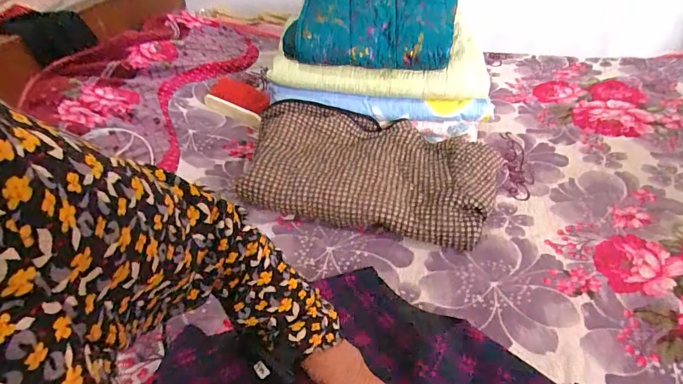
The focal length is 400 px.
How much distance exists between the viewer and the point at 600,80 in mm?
1126

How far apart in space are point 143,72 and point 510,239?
3.127 ft

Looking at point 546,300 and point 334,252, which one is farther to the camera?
point 334,252

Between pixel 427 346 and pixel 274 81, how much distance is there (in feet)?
2.010

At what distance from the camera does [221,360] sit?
538mm

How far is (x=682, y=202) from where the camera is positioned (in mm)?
748

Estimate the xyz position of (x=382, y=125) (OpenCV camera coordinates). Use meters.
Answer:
(0.094, -0.150, 0.895)

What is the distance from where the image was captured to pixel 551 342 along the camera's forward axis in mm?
556

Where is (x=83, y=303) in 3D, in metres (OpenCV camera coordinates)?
(-0.131, 0.056, 0.219)

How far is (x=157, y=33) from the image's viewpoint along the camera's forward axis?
1.127 meters

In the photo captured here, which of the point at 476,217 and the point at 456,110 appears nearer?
the point at 476,217

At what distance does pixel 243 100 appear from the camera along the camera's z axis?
1.050 meters

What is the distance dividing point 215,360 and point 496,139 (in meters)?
0.739

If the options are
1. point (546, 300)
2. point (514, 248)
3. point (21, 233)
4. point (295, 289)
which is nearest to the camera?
point (21, 233)

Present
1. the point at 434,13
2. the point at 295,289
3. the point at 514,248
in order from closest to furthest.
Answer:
1. the point at 295,289
2. the point at 514,248
3. the point at 434,13

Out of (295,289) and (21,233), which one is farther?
(295,289)

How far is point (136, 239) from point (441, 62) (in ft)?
2.416

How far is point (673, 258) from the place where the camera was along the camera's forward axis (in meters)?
0.654

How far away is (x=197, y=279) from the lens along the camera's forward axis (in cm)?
36.1

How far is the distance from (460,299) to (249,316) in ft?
1.202

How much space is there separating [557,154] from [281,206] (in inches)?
24.78

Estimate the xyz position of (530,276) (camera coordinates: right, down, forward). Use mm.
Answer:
(307, 138, 642)

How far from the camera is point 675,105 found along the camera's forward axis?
0.987 metres
